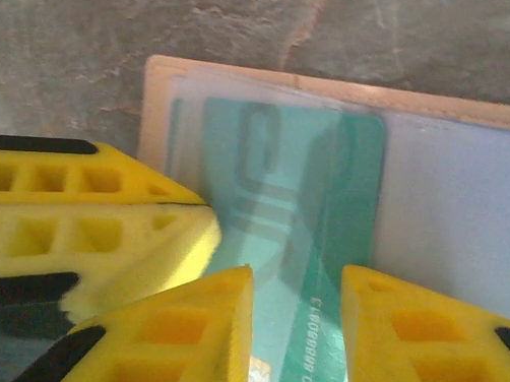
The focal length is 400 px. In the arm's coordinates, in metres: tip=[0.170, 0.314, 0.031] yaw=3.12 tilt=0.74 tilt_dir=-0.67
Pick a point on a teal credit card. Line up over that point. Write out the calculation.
Teal credit card: at (292, 174)
Going straight down, the gripper lands at: (325, 270)
Offset right in the picture: about -0.011 m
Offset up in the picture: about 0.024 m
Picture right, in the arm's axes = (cos(yaw), sin(yaw)) = (cos(3.12), sin(3.12)) = (-1.000, 0.022)
Picture up, in the arm's axes = (-sin(yaw), cos(yaw)) = (-0.022, -1.000)
Move = offset right * picture right + offset up * picture up = -0.011 * (-1.000, 0.022) + 0.024 * (-0.022, -1.000) = (0.010, -0.024) m
Goal = tip + move = (0.170, 0.314) + (0.010, -0.024) = (0.180, 0.290) m
Distance to move = sqrt(0.010^2 + (-0.024)^2) = 0.026 m
Lined up to begin with (within 0.02 m)? 0.026 >= 0.02, so no
